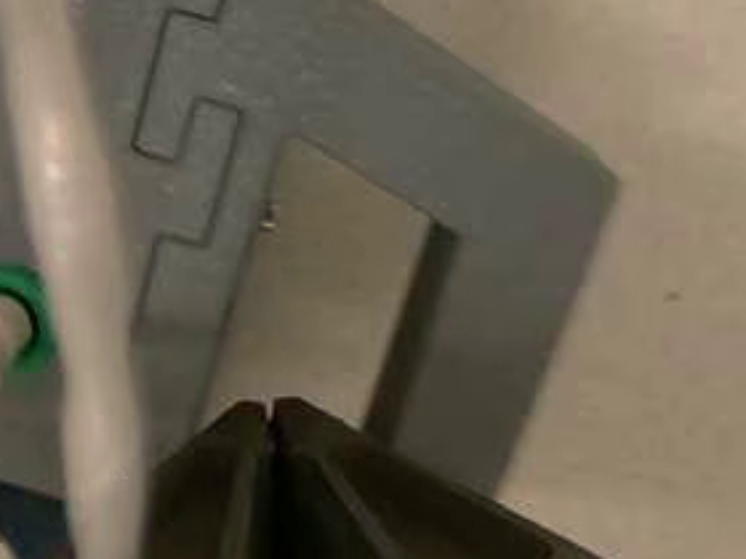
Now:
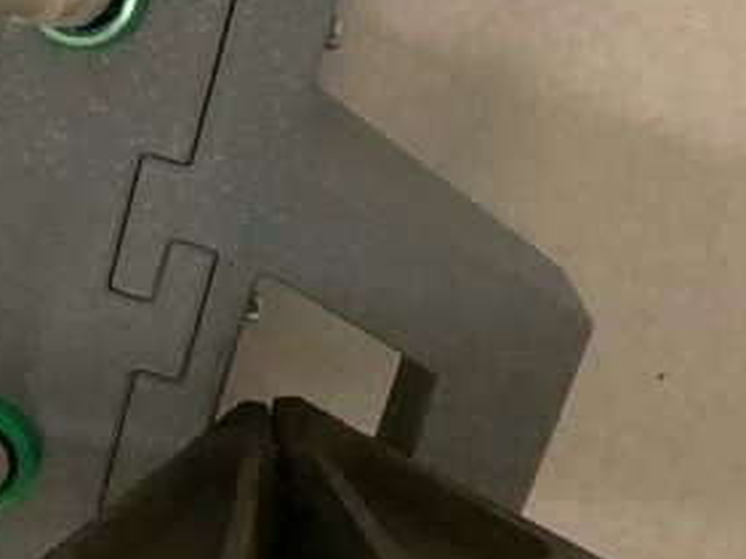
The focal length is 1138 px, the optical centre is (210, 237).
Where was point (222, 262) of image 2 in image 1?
[248, 121]
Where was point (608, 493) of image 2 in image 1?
[619, 414]
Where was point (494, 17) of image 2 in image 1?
out of view
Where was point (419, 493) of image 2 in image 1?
on the gripper
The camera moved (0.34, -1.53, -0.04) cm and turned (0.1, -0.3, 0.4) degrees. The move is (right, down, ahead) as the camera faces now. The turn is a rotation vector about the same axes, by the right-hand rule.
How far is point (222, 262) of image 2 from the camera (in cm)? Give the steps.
Match in image 1: (248, 121)
Lens distortion: small
Without the rotation = (248, 121) rotated by (-0.1, 0.3, -0.4) degrees = (253, 123)
Disparity in y = 123 − 262 = -139 px
Pixels from centre = 123 − 237 = -114 px
Depth = (focal length × move down − pixels from centre × move ahead) / disparity = (1138 × (-1.53) − (-114) × (-0.04)) / (-139) = (-1741.14 − 4.56) / (-139) = -1745.7 / (-139) = 12.6 cm
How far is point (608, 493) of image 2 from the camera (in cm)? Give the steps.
Match in image 1: (619, 414)
Lens distortion: small
Without the rotation = (619, 414) rotated by (-0.1, 0.3, -0.4) degrees = (627, 413)
Disparity in y = 413 − 493 = -80 px
Pixels from centre = 413 − 237 = 176 px
Depth = (focal length × move down − pixels from centre × move ahead) / disparity = (1138 × (-1.53) − 176 × (-0.04)) / (-80) = (-1741.14 − (-7.04)) / (-80) = -1734.1 / (-80) = 21.7 cm
